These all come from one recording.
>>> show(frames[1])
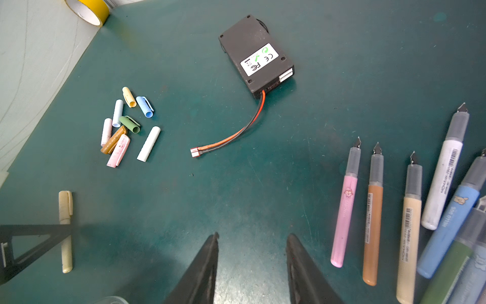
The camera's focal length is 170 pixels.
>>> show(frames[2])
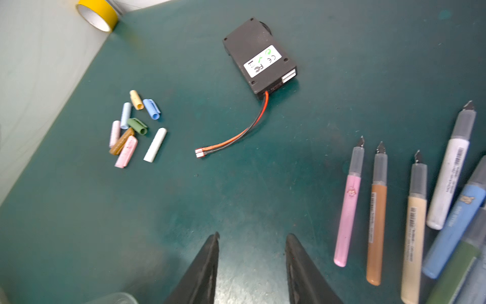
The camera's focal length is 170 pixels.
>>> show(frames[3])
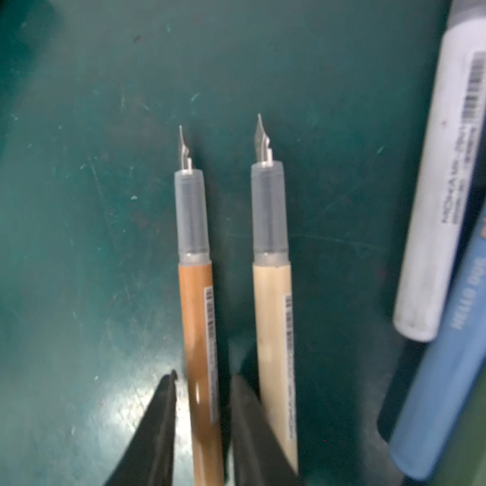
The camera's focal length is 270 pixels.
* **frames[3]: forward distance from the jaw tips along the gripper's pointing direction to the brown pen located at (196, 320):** 9 mm
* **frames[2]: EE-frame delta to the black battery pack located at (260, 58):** 16 mm to the right / 83 mm up / 223 mm forward
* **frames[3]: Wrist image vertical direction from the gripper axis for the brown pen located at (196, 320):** up
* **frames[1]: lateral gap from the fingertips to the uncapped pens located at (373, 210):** 116 mm to the right
